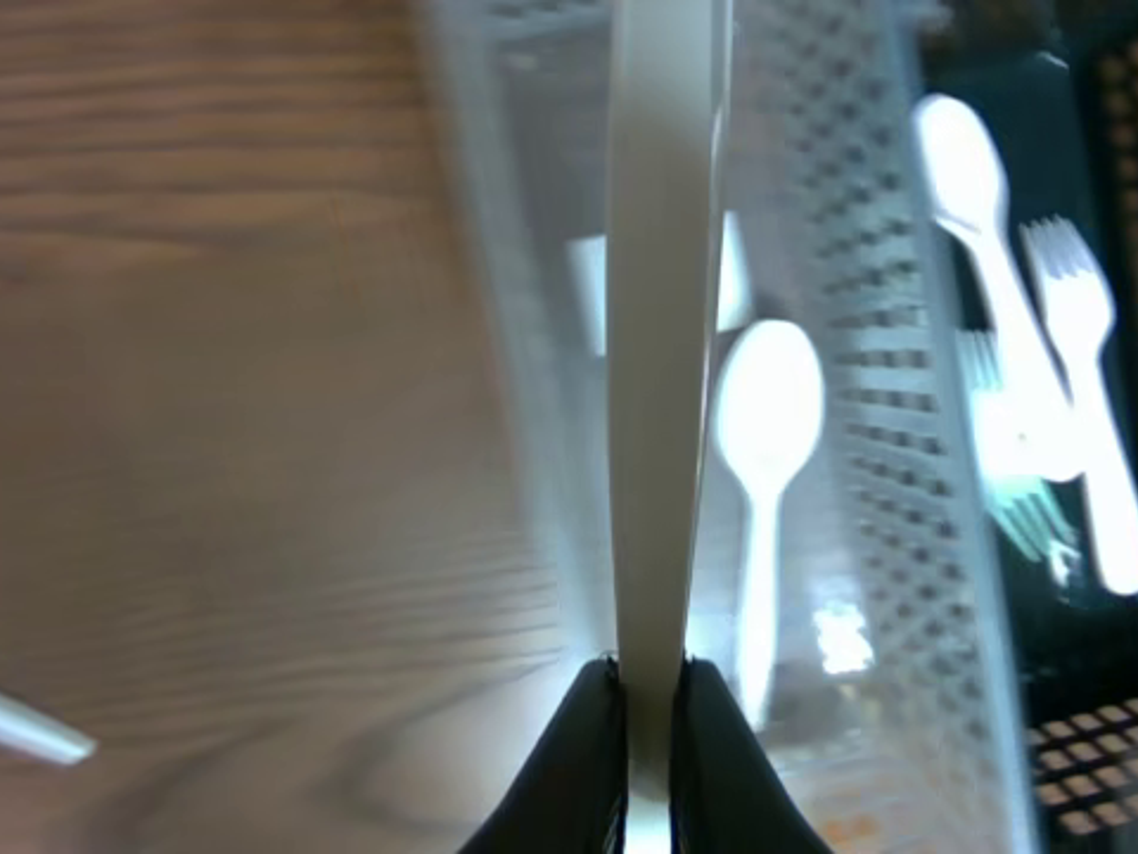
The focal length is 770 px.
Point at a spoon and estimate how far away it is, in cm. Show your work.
Position in the image: (766, 416)
Edge pixels: (768, 321), (768, 700)
Size in the image = 700 − 321 = 379 px
Actual size ≈ 15.6 cm
Distance = focal length × actual size / size in the image = 770 × 15.6 / 379 = 31.7 cm
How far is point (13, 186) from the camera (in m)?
0.271
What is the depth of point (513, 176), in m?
0.289
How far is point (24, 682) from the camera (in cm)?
28.8
